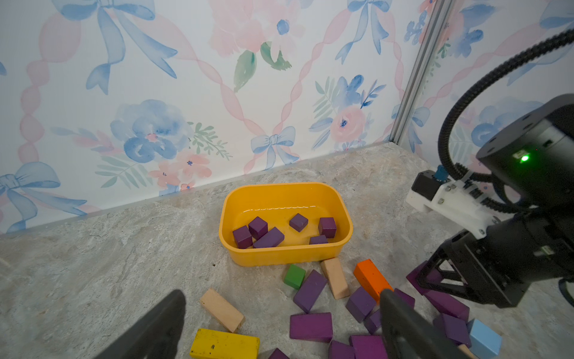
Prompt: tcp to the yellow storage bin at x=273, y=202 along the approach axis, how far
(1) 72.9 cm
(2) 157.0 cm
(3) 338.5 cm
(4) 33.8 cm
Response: 4

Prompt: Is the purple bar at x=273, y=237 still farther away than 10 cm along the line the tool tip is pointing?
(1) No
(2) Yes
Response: 2

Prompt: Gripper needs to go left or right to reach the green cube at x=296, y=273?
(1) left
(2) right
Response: 2

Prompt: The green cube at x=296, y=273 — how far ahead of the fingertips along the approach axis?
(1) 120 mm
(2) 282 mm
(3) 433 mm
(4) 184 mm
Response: 4

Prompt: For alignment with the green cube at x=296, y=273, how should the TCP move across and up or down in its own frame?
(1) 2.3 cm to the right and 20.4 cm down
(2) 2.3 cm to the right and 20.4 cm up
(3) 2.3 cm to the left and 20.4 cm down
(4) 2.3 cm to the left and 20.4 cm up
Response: 1

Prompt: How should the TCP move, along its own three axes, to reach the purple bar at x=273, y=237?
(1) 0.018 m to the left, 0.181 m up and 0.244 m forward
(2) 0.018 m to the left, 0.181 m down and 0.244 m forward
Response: 2

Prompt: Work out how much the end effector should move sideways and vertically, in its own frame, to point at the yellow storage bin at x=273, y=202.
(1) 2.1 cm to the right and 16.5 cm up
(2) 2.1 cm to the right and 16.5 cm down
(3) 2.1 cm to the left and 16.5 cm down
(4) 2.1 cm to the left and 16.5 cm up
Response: 3

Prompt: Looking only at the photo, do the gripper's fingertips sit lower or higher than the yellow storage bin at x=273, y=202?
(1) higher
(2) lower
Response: 2

